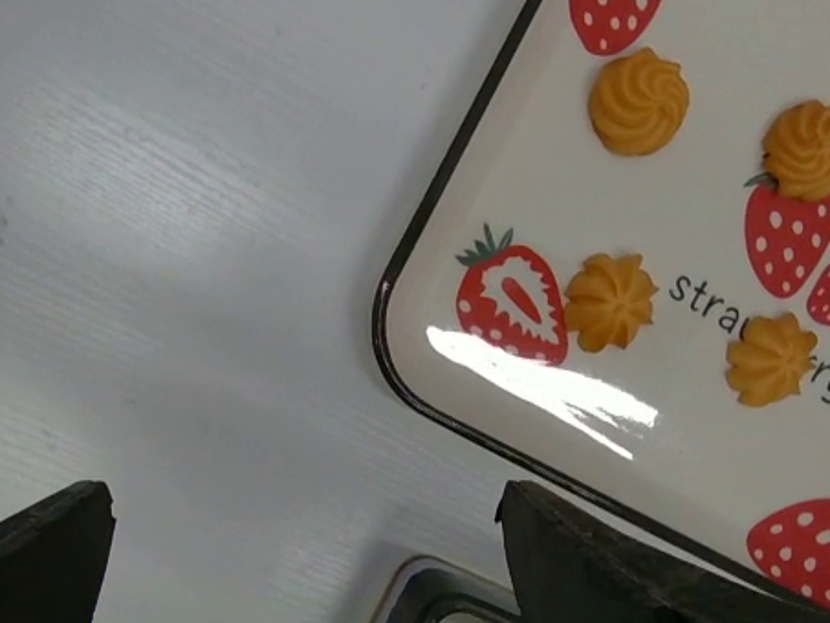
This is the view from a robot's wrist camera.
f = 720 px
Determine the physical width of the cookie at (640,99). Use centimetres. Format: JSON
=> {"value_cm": 4.0}
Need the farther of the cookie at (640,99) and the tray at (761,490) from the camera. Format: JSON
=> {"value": "tray"}
